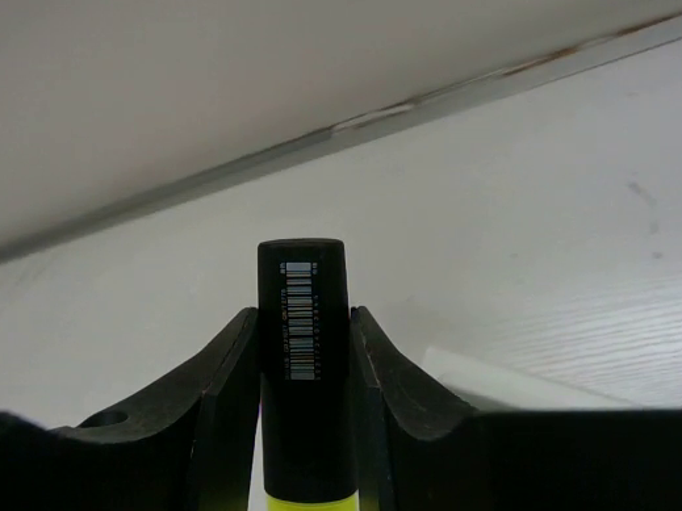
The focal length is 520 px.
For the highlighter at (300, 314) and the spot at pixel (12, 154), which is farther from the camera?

spot at pixel (12, 154)

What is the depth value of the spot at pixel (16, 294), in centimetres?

62.0

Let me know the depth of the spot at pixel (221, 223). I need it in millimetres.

524

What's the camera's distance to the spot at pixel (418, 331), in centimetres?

39.6

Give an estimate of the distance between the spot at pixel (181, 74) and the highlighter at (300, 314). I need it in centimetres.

39.0

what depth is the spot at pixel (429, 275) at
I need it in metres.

0.410

